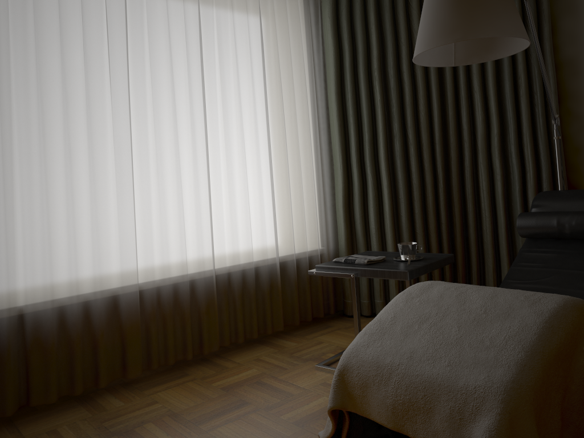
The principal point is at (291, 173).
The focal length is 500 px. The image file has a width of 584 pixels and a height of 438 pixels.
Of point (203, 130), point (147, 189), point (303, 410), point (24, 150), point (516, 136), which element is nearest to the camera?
point (303, 410)

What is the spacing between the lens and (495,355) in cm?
142

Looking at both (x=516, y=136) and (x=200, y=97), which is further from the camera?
(x=516, y=136)

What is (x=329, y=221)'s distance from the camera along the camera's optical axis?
345 centimetres

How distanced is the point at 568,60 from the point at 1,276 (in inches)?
142

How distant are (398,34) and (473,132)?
0.85 meters

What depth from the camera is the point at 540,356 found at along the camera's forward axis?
1383mm

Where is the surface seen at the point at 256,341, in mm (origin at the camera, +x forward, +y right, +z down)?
(3051, -212, 1016)

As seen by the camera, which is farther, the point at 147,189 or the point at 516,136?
the point at 516,136

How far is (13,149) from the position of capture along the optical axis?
2.25 meters

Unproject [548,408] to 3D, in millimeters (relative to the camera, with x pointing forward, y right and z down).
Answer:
(1365, 695, 637)

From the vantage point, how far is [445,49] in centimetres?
225

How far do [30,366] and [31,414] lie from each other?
216 millimetres

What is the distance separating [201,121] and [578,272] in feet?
6.64

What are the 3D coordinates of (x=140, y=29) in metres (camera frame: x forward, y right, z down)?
(2.63, -0.79, -0.75)

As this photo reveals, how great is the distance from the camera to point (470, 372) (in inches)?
54.9

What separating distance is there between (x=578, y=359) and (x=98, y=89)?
228cm

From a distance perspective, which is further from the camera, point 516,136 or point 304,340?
point 516,136

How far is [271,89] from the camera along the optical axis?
10.6 ft

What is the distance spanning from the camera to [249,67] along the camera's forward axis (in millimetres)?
3099

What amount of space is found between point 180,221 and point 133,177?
337mm

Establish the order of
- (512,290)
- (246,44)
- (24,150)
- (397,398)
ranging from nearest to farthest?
(397,398) < (512,290) < (24,150) < (246,44)

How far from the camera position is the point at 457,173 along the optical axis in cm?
341
